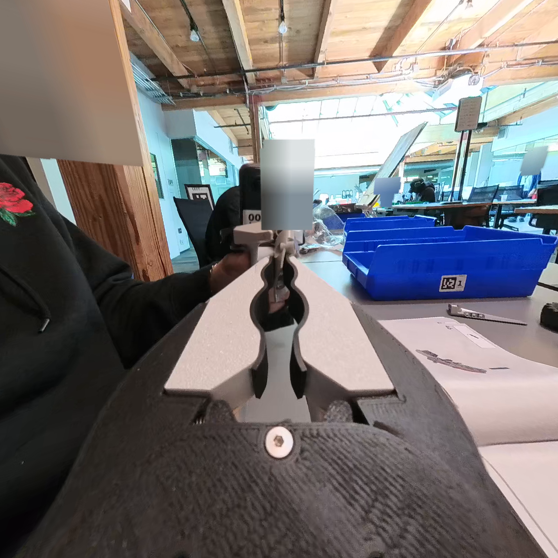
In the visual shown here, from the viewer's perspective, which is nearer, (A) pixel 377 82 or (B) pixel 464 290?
(B) pixel 464 290

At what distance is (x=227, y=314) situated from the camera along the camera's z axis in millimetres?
88

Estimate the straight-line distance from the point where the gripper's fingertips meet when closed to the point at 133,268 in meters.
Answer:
0.70

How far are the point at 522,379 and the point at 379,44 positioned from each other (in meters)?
5.78

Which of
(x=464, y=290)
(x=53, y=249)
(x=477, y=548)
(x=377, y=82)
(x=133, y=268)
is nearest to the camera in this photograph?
(x=477, y=548)

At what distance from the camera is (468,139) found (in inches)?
140.83

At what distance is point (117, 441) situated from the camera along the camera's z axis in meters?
0.05

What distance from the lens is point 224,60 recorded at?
13.490 ft

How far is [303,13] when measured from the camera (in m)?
3.26

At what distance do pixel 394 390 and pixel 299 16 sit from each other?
4962 mm

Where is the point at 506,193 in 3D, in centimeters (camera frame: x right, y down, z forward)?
(466.2, -175.1, 480.6)

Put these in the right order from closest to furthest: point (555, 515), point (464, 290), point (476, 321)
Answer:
point (555, 515), point (476, 321), point (464, 290)

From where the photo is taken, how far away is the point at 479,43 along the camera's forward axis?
3.91 m

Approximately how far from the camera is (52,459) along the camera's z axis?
158 mm

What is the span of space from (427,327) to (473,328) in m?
0.06

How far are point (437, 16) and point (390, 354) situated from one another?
5646 mm

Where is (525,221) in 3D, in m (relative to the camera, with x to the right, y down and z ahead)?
(5.074, -1.175, 4.817)

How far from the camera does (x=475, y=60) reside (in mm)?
4062

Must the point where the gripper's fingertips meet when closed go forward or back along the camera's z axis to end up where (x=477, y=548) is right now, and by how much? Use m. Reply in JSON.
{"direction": "back", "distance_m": 0.115}

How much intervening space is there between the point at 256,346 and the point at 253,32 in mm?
5111

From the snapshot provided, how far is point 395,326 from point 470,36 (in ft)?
19.85

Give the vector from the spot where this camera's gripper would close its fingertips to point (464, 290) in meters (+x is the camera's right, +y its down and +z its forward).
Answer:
(0.320, 0.035, 0.252)

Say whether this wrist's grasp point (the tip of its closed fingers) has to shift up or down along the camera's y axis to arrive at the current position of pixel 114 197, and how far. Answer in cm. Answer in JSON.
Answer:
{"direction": "up", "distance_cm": 20.8}

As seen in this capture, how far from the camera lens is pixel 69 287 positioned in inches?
9.62

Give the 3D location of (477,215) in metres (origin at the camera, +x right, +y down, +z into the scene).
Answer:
(2.580, -0.821, 3.040)

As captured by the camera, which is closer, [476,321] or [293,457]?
[293,457]

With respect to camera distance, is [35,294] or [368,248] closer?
[35,294]
